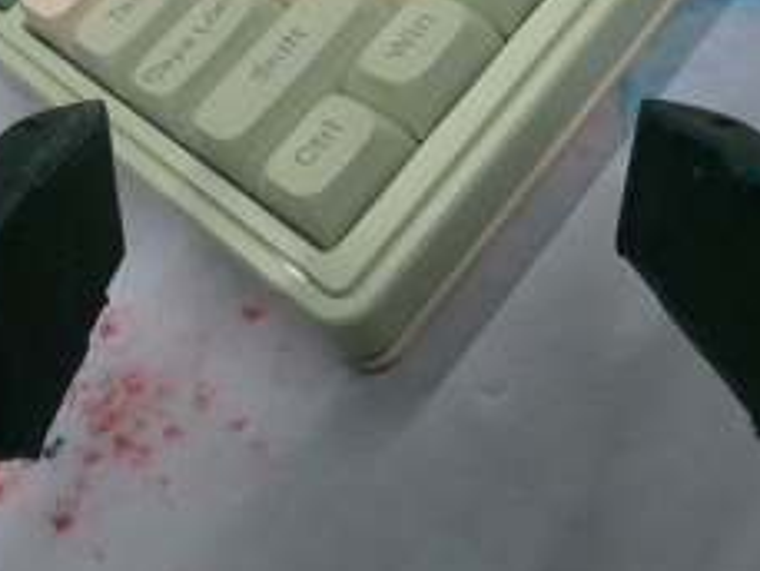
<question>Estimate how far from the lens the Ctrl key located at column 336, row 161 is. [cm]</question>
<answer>Approx. 11.1 cm</answer>
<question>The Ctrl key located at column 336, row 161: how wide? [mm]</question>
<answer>Approx. 21 mm</answer>
